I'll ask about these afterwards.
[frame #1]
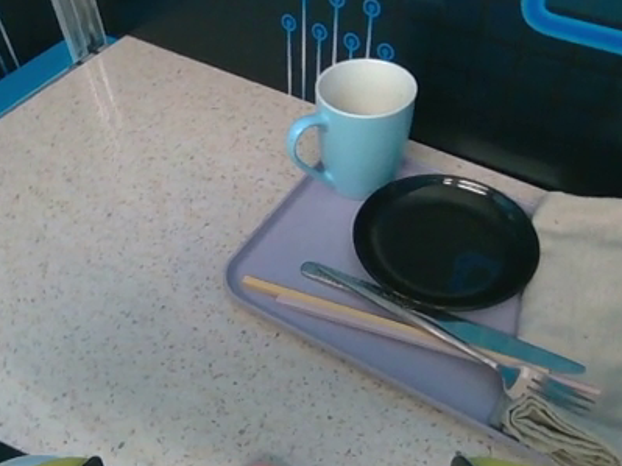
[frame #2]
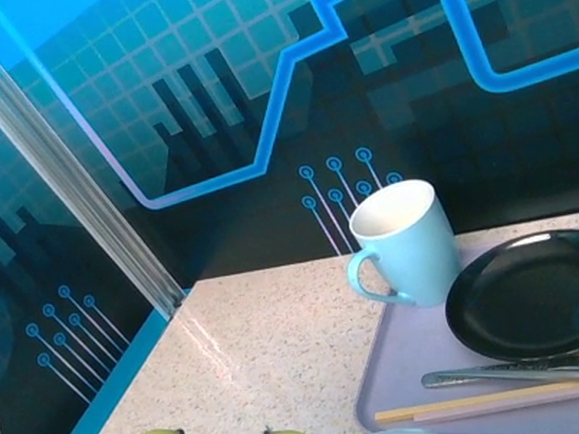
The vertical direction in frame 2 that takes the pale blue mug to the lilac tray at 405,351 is down.
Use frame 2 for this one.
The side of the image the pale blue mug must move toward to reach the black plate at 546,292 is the right.
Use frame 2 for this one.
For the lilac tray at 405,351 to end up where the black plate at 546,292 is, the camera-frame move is 101 mm to the right, 58 mm up and 52 mm back.
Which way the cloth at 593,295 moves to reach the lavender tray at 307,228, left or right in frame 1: left.
